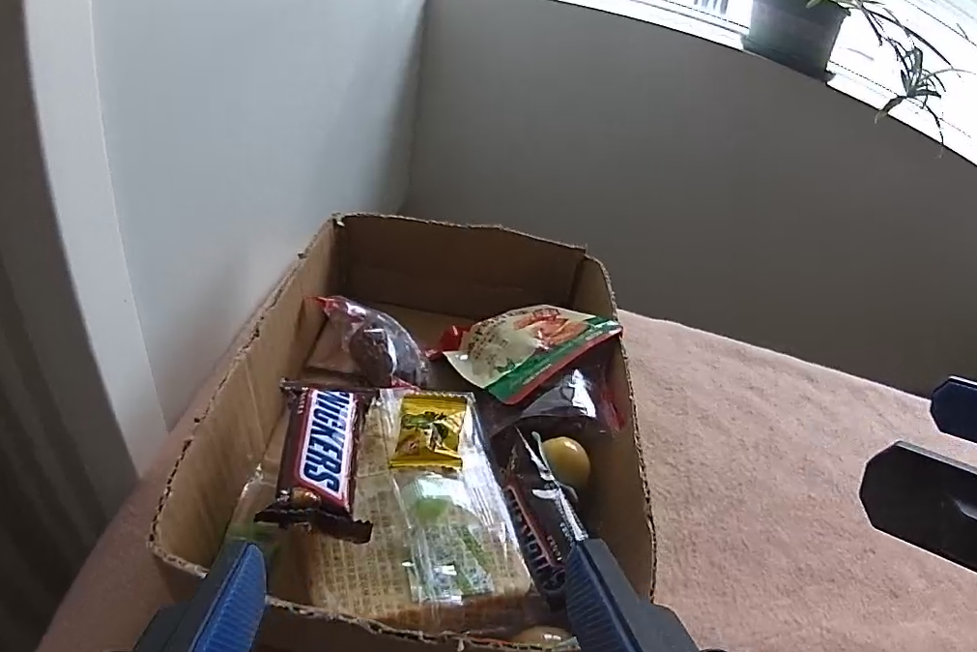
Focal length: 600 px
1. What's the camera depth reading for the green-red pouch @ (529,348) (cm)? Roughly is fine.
About 30cm
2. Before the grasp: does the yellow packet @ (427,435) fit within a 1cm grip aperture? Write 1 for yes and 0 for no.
0
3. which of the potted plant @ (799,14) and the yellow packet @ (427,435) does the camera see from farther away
The potted plant
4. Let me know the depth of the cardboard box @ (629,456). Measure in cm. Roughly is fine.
About 23cm
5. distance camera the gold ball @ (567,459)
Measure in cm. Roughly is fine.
About 25cm
